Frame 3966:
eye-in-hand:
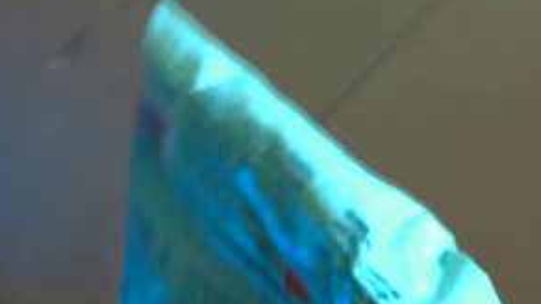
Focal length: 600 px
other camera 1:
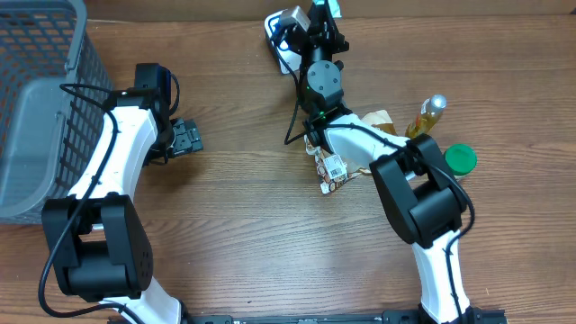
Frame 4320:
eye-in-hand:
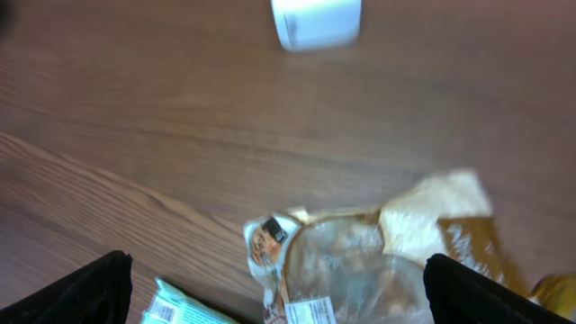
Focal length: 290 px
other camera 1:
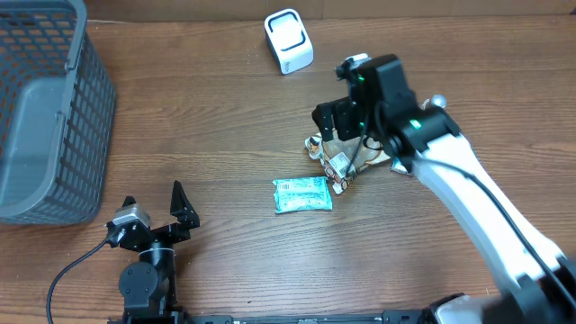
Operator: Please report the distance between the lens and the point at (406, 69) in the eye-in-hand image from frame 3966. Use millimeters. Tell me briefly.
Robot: It's roughly 264 mm from the lens.
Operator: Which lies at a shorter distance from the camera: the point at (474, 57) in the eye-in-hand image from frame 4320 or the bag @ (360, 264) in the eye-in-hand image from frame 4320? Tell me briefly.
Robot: It's the bag @ (360, 264) in the eye-in-hand image from frame 4320.
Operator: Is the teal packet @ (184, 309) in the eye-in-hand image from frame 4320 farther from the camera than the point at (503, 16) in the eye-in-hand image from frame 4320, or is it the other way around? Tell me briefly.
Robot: My answer is the point at (503, 16) in the eye-in-hand image from frame 4320.
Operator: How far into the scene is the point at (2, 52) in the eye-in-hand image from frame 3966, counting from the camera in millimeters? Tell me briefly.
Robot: Its depth is about 260 mm.
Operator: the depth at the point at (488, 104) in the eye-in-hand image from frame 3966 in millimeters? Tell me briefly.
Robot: I'd say 269 mm.
